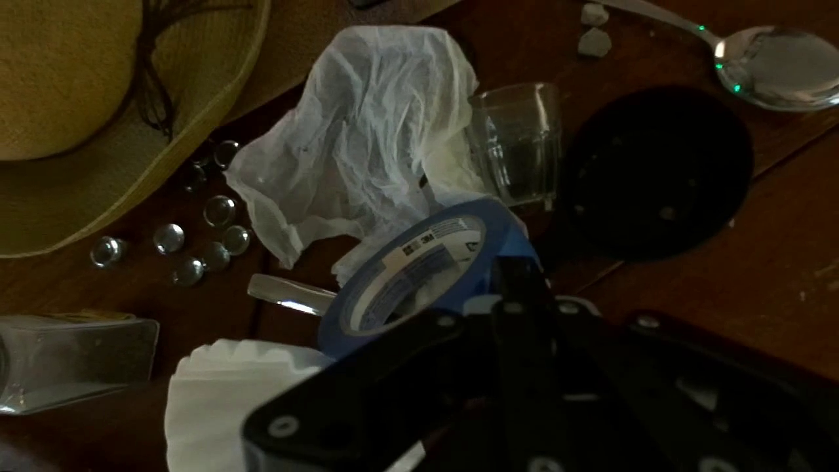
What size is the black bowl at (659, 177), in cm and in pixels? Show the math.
Real span ≈ 8.6 cm
Opposite edges: (596, 113), (717, 234)
Span in the image = √((717 − 596)² + (234 − 113)²) = 171 px
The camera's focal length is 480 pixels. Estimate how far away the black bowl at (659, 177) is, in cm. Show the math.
Depth = focal length × real span / span in the image = 480 × 8.6 / 171 = 24.1 cm
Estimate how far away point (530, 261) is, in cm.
16.2
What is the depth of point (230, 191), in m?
0.31
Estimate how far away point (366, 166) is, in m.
0.27
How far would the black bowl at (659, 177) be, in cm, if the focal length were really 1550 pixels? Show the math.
Depth = focal length × real span / span in the image = 1550 × 8.6 / 171 = 78.0 cm
